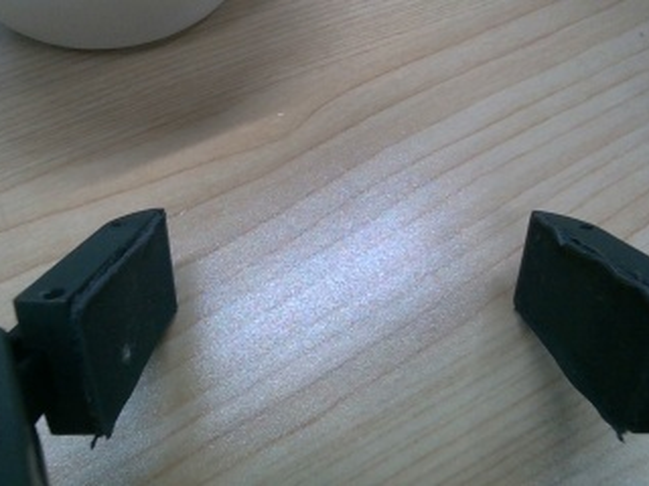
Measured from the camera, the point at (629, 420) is 2.6 in away.
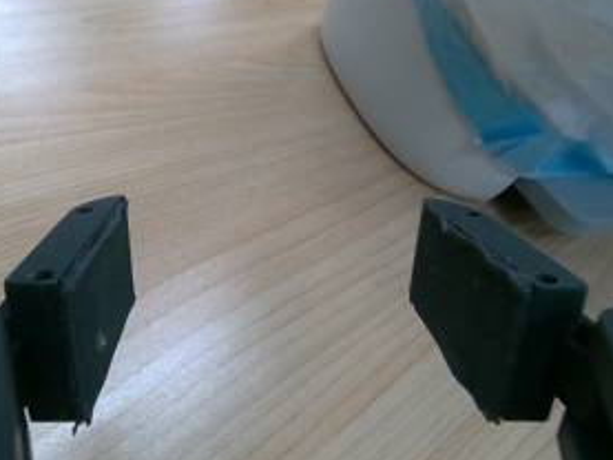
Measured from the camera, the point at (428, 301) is 4.3 in away.
